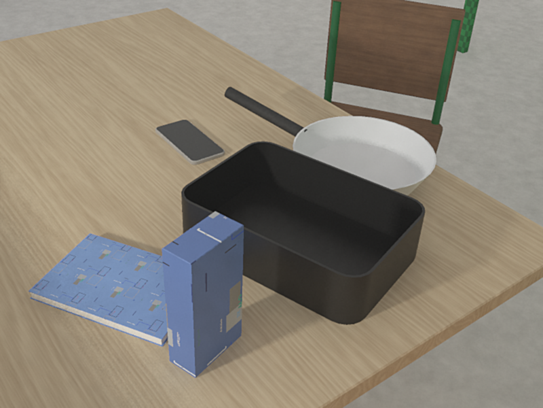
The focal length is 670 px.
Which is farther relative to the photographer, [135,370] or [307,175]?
[307,175]

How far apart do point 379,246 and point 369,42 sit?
4.469 feet

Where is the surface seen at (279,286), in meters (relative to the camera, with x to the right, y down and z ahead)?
(0.010, 0.110, 0.894)

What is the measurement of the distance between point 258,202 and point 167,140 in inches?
9.49

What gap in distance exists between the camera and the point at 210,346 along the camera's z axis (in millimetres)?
780

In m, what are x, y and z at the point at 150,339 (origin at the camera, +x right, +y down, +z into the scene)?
(-0.148, 0.165, 0.821)

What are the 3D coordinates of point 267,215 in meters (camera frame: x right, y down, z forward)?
(-0.007, 0.017, 1.040)

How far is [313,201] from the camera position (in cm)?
107.0

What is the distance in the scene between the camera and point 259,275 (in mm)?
908

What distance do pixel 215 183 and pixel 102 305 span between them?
26.3 centimetres

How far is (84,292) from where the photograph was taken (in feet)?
2.85

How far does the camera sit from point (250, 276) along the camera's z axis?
3.020 feet

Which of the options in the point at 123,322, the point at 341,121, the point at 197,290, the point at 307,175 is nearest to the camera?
the point at 197,290

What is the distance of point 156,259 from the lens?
3.045 ft

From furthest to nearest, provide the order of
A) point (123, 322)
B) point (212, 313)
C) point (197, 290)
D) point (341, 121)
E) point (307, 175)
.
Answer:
1. point (341, 121)
2. point (307, 175)
3. point (123, 322)
4. point (212, 313)
5. point (197, 290)

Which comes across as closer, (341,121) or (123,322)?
(123,322)

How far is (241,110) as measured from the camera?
132.4 centimetres

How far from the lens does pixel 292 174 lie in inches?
42.10

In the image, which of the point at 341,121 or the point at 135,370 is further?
the point at 341,121

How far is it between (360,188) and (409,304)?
19.8 cm

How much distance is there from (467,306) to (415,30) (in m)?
1.43

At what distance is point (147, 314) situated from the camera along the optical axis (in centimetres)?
84.2

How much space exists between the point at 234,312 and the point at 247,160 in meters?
0.34
